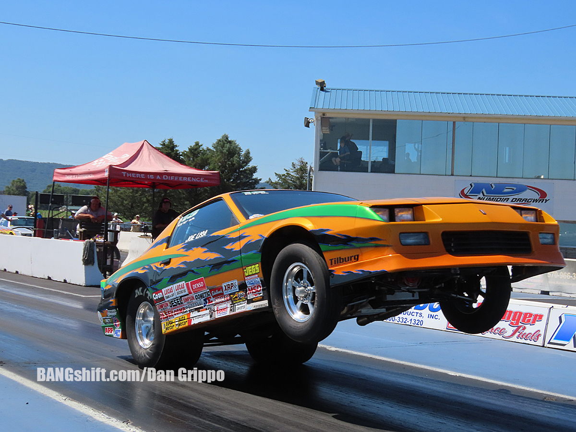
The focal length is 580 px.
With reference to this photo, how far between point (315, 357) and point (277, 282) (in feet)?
9.28

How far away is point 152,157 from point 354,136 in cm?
1233

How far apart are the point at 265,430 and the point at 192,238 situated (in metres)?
2.01

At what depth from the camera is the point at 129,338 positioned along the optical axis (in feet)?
19.1

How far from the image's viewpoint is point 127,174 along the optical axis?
15375mm

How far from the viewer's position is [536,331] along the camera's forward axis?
790cm

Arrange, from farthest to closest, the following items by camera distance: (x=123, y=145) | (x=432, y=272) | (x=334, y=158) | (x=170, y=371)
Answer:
(x=334, y=158)
(x=123, y=145)
(x=170, y=371)
(x=432, y=272)

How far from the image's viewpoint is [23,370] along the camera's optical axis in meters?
5.51

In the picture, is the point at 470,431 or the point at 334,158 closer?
the point at 470,431

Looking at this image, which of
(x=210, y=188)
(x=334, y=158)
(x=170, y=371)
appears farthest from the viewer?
(x=210, y=188)

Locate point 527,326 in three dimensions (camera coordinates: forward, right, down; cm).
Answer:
(805, 334, 154)

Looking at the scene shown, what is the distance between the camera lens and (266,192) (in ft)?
17.7

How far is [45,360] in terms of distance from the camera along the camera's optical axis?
19.6ft

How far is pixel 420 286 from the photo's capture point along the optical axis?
14.1 ft

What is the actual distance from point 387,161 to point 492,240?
22867 millimetres

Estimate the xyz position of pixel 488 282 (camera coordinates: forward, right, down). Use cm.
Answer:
(481, 167, 55)

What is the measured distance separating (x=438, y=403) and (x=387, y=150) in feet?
73.7

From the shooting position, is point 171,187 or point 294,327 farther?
point 171,187

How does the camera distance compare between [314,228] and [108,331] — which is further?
[108,331]

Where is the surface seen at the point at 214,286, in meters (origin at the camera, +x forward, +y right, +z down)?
(4.85, -0.62, 0.59)

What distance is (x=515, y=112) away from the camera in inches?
1048

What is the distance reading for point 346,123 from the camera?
86.8 ft

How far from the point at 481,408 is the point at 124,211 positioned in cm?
7402
